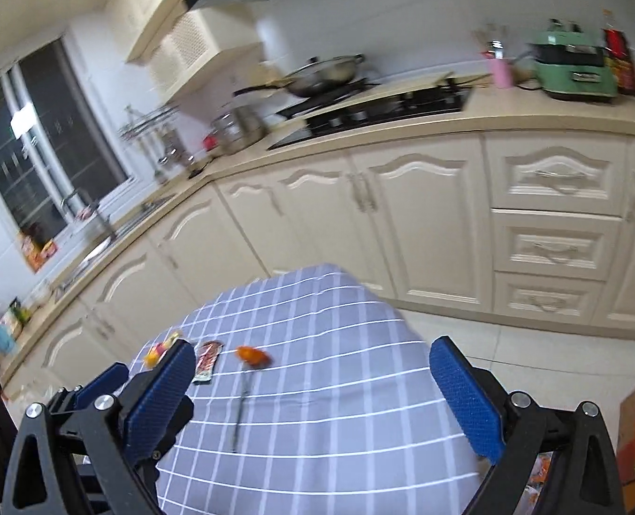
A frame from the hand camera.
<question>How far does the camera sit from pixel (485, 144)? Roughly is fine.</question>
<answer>57 centimetres.</answer>
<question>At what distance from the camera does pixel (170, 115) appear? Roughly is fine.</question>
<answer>163 centimetres.</answer>
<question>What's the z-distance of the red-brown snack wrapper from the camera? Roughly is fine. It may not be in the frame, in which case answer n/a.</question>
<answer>38 centimetres.</answer>
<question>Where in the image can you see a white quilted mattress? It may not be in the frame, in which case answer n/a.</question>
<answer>n/a</answer>
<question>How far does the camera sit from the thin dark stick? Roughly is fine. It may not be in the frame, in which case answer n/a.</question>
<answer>29 centimetres.</answer>
